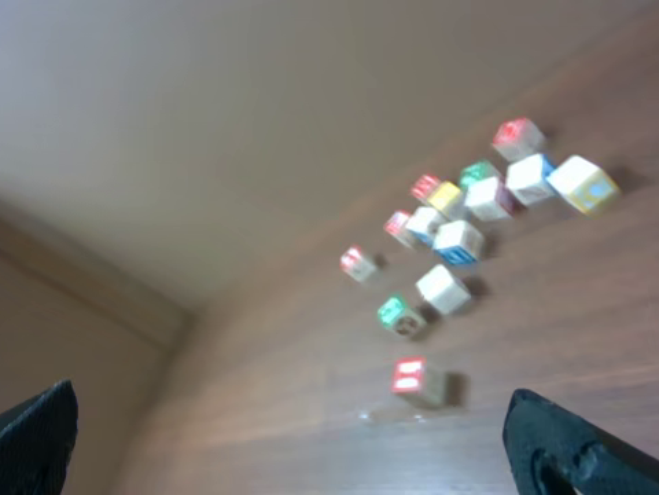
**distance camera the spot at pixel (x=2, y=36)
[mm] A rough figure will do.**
623

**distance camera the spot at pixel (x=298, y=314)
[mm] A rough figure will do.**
662

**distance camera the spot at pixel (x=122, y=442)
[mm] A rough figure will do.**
912

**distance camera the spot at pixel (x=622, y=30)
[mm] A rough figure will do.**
482

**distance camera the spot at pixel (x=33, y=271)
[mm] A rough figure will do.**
920

